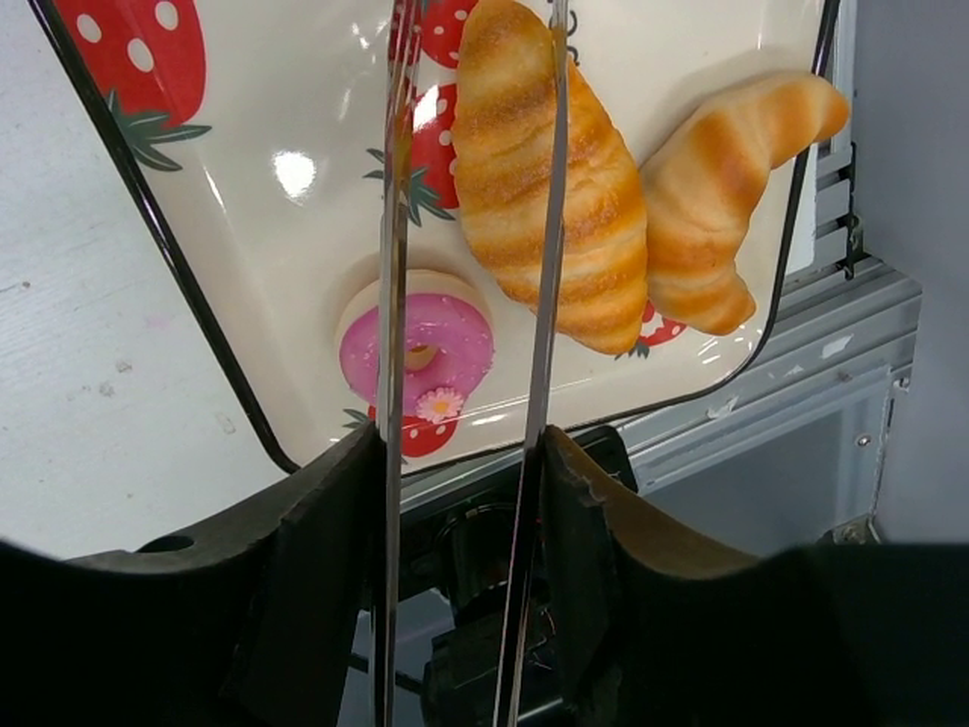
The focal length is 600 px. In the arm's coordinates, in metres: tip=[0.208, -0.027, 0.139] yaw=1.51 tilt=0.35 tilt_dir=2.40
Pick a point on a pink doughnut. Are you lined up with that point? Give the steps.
Pink doughnut: pixel (417, 341)
Where the gripper would land: (403, 240)
Offset right in the image ≈ 0.000 m
Offset up in the image ≈ -0.032 m
Image right, in the arm's axes = (cos(yaw), sin(yaw)) = (cos(1.51), sin(1.51)) = (0.061, 0.998)
Image up, in the arm's axes = (-sin(yaw), cos(yaw)) = (-0.998, 0.061)
Move = offset right · image right + offset up · image up = 0.000 · (0.061, 0.998) + (-0.032) · (-0.998, 0.061) = (0.032, -0.002) m
Target = tip + move = (0.208, -0.027) + (0.032, -0.002) = (0.240, -0.029) m
Length of the move = √(0.032² + (-0.002)²) = 0.032 m
Lined up (within 0.02 m)? 0.032 ≥ 0.02, so no
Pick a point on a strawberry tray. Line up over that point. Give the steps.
Strawberry tray: pixel (273, 273)
Where the gripper would land: (403, 240)
Offset right in the image ≈ -0.055 m
Offset up in the image ≈ -0.009 m
Image right, in the arm's axes = (cos(yaw), sin(yaw)) = (cos(1.51), sin(1.51)) = (0.061, 0.998)
Image up, in the arm's axes = (-sin(yaw), cos(yaw)) = (-0.998, 0.061)
Move = offset right · image right + offset up · image up = -0.055 · (0.061, 0.998) + (-0.009) · (-0.998, 0.061) = (0.006, -0.055) m
Target = tip + move = (0.208, -0.027) + (0.006, -0.055) = (0.214, -0.082) m
Length of the move = √(0.006² + (-0.055)²) = 0.055 m
Already lined up (within 0.02 m)? 0.055 ≥ 0.02, so no
